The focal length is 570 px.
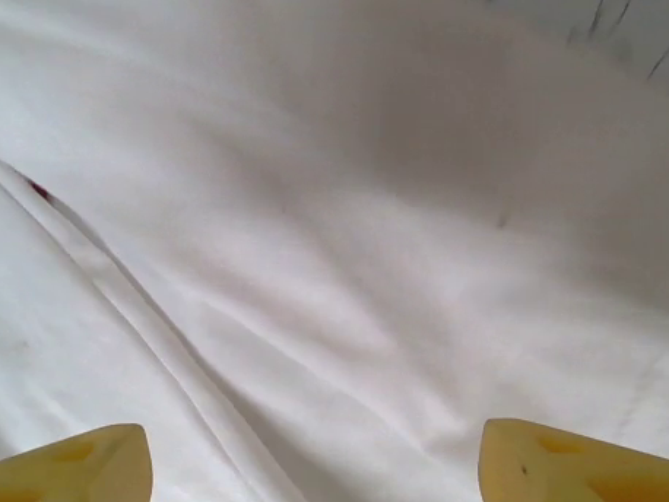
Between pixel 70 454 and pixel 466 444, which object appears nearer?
pixel 70 454

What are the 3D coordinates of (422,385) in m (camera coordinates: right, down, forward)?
(0.023, 0.035, 0.152)

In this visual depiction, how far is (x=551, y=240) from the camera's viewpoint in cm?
13.6

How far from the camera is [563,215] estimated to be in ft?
0.440

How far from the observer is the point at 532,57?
12.9 centimetres

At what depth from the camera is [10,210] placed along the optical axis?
174 millimetres

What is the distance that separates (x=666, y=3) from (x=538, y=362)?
85 millimetres

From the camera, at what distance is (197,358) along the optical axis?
6.61 inches

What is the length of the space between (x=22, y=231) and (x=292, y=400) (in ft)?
0.328

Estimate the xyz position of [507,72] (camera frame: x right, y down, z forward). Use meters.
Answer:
(0.040, -0.041, 0.131)

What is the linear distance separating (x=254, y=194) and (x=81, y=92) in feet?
0.198

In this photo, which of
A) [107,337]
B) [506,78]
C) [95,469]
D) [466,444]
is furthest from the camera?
[107,337]

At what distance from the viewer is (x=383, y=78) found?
5.42 inches

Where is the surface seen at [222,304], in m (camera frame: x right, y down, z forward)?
(-0.032, 0.015, 0.162)

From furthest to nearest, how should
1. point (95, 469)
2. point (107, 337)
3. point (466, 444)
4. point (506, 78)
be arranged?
1. point (107, 337)
2. point (466, 444)
3. point (506, 78)
4. point (95, 469)

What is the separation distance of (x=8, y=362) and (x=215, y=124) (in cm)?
11.2

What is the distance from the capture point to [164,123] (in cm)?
15.5

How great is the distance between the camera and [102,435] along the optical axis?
84 millimetres

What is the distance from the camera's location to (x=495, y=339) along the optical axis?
144mm

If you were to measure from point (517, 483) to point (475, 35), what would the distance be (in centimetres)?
9.6

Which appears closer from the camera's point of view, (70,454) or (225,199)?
(70,454)

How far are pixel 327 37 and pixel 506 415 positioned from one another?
0.344 feet

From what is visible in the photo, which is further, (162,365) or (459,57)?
(162,365)
